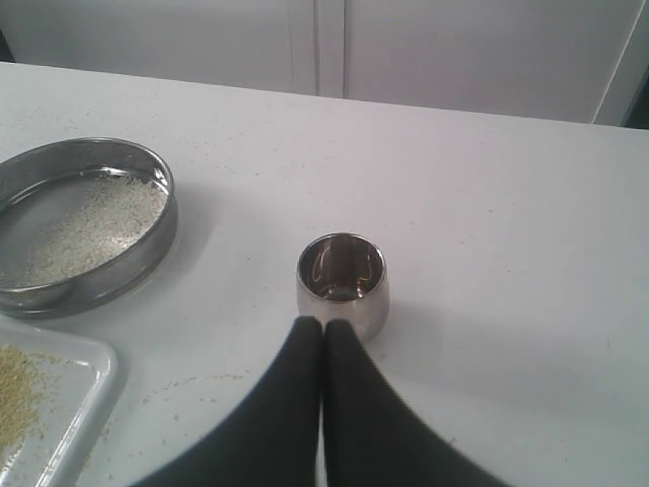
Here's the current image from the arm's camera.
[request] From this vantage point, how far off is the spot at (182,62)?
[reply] ~121.1 cm.
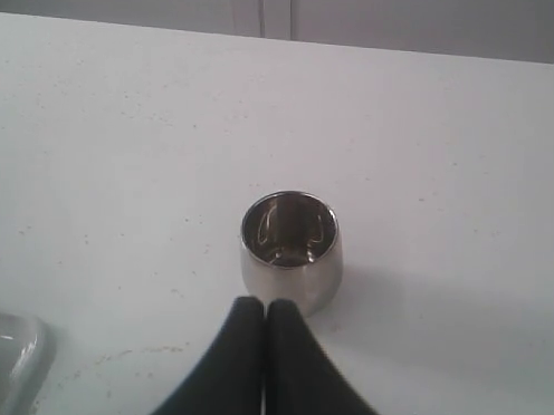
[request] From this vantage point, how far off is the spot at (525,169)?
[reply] ~51.5 cm.
